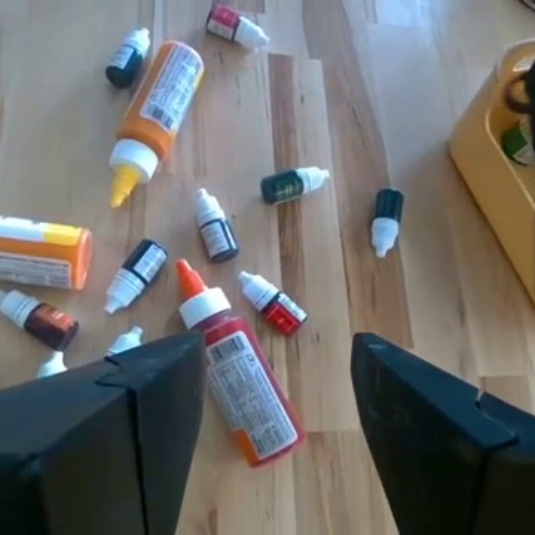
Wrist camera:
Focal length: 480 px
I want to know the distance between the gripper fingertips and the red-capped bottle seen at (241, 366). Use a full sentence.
From the end effector fingertips to the red-capped bottle seen at (241, 366) it is 6.0 in.
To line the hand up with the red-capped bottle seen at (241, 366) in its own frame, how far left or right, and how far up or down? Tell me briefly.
Go 0.4 in to the left and 3.3 in down.
